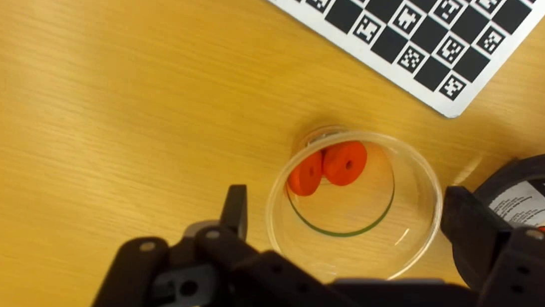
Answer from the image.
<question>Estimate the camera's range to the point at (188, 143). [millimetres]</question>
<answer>Roughly 296mm.</answer>
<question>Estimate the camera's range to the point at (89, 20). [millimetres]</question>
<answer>Roughly 262mm.</answer>
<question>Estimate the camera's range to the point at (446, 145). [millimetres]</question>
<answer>Roughly 298mm.</answer>
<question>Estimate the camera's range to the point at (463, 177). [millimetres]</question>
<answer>Roughly 310mm.</answer>
